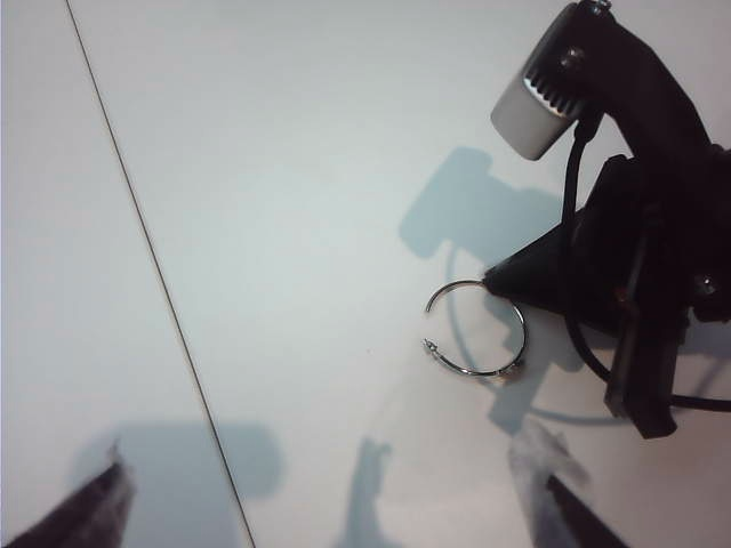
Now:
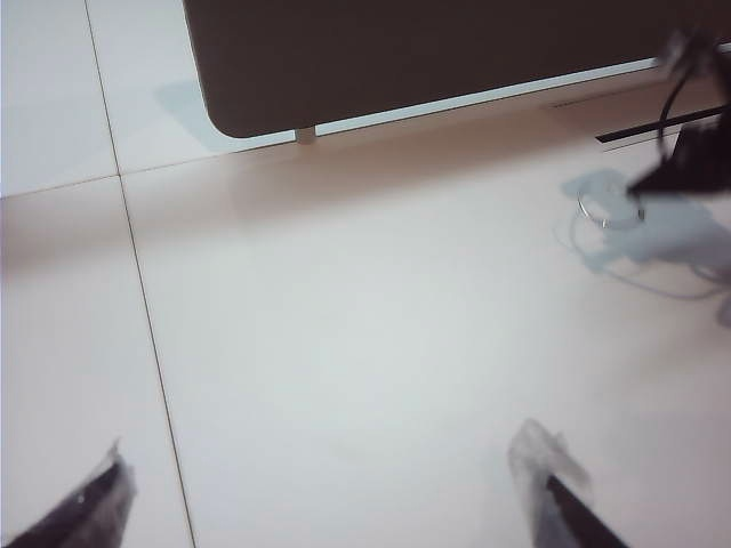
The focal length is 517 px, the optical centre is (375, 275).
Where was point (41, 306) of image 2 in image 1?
out of view
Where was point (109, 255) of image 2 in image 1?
out of view
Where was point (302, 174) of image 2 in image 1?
out of view
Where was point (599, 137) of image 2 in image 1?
out of view
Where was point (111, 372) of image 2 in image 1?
[37, 83]
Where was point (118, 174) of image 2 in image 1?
out of view
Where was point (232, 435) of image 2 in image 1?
[189, 154]
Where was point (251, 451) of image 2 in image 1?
[213, 170]
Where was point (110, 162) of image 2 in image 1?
out of view
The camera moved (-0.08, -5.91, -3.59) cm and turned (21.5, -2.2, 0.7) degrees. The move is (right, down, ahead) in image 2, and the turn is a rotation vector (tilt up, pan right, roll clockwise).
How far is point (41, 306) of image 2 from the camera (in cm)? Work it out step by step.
In image 1: out of view, so can't triangulate
Depth by eye: about 41.6 cm
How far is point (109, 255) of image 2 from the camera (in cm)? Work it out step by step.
In image 1: out of view, so can't triangulate
Depth by eye: about 46.0 cm
